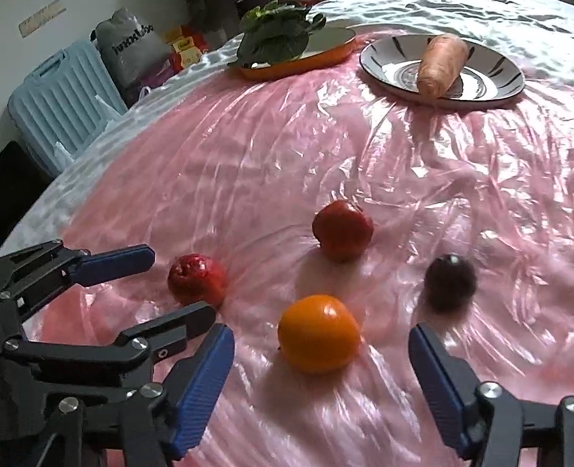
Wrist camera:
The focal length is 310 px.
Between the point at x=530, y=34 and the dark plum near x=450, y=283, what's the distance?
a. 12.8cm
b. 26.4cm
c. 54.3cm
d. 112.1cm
c.

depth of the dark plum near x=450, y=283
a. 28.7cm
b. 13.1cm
b.

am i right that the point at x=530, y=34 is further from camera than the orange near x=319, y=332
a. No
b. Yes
b.

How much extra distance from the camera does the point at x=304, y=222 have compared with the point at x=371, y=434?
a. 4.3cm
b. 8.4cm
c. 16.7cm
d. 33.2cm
b.

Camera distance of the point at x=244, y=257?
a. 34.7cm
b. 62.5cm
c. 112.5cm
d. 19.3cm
d.

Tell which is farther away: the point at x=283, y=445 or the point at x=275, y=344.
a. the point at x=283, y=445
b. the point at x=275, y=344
b.

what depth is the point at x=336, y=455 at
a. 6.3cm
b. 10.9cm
b.

